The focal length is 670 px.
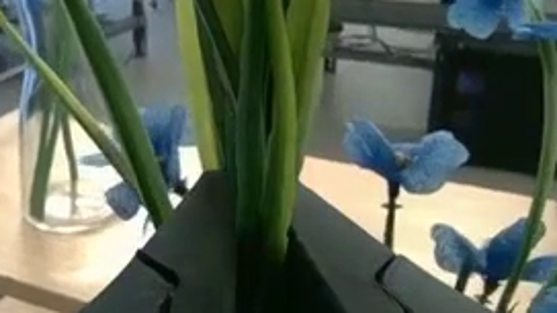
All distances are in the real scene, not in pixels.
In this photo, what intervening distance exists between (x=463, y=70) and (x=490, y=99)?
0.150 metres

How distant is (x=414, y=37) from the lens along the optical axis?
3.489 meters

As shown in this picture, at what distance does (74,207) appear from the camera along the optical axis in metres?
0.364

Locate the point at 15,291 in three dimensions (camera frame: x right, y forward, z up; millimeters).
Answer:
(-131, 323, -67)

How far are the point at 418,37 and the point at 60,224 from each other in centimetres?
330.0

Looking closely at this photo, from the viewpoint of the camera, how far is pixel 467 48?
8.556ft

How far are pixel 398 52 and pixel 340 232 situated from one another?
10.955 ft

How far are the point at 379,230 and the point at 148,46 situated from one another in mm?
3744

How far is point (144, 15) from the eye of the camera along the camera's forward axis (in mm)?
3961

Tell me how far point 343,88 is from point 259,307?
3530mm

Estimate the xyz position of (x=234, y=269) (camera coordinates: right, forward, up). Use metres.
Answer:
(-0.005, 0.073, -0.012)

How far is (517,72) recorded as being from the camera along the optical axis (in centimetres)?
259.0

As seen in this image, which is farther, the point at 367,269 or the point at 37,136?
the point at 37,136

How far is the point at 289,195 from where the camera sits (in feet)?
0.308

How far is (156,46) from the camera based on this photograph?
395.3 cm

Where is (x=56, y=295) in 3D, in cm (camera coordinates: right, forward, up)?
(-10.6, 31.3, -6.6)

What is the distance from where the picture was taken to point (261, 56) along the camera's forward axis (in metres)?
0.094

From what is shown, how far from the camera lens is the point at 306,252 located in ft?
0.259

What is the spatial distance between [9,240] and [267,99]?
294 millimetres
